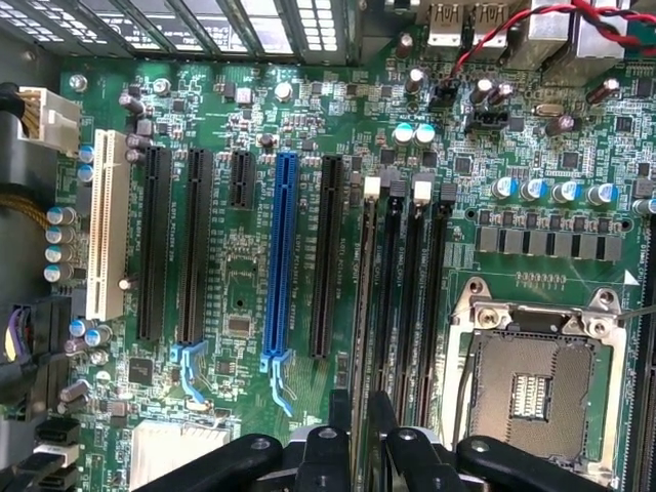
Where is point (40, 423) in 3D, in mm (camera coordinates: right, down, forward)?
(-142, 86, 198)

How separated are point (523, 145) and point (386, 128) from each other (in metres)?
0.061

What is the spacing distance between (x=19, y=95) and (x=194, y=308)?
115 mm

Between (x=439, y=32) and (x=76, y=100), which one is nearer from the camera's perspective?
(x=439, y=32)

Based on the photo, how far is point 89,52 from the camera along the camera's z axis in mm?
191

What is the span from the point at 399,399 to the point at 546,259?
9.1 cm

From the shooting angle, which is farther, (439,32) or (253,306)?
(253,306)

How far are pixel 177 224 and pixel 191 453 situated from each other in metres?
0.109

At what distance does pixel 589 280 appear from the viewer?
178mm

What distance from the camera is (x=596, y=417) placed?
0.179 metres

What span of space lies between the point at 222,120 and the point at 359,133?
0.064m

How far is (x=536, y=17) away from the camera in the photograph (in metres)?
0.149

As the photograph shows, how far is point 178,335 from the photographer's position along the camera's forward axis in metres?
0.186

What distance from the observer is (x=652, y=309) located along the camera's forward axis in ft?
0.514

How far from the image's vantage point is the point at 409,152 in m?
0.183

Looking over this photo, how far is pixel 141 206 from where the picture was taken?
7.36 inches

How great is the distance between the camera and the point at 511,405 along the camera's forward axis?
181 mm

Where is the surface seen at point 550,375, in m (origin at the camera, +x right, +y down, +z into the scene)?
(0.100, 0.056, 0.179)

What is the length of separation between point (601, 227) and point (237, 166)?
0.163 meters

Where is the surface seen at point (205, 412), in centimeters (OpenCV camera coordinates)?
(-5.9, 7.9, 19.5)
